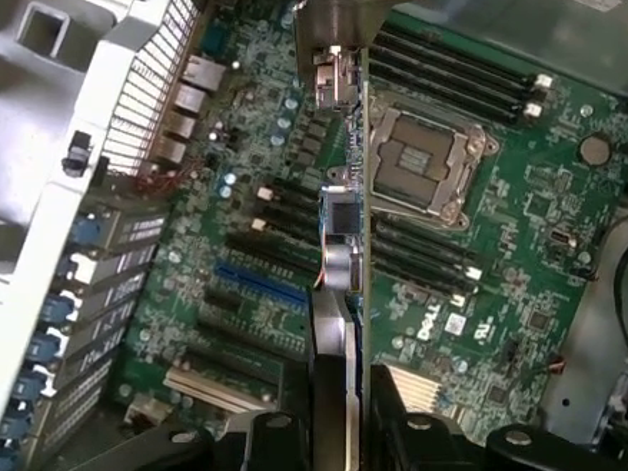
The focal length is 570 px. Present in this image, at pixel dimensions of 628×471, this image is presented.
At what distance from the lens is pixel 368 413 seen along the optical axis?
139mm

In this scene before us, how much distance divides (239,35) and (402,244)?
18.0cm

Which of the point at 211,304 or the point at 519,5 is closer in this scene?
the point at 519,5

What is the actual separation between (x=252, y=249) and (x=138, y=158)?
98mm

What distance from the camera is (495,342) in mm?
397

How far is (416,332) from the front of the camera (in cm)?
39.5

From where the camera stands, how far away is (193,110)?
1.164 feet

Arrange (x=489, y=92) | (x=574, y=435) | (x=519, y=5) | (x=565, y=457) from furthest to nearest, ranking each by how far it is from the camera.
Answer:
(x=574, y=435), (x=489, y=92), (x=519, y=5), (x=565, y=457)

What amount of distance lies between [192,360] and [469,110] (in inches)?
10.03

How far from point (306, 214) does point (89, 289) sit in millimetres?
154

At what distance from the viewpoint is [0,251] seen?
38.6 cm

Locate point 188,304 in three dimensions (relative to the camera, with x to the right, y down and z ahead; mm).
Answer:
(-87, 47, 391)

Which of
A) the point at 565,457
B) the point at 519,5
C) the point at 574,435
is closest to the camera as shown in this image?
the point at 565,457

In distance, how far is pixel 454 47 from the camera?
378 mm

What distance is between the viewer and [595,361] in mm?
407

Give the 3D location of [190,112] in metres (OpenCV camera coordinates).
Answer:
(-0.079, -0.079, 0.359)

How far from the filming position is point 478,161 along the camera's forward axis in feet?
1.257

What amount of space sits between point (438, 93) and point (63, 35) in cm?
25.1

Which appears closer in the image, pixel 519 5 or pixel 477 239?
pixel 519 5

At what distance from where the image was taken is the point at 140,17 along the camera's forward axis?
0.245 metres

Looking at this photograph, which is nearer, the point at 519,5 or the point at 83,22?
the point at 519,5

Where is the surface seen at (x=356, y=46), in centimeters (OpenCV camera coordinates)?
(1.1, -5.0, 14.7)

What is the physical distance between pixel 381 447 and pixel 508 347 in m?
0.299
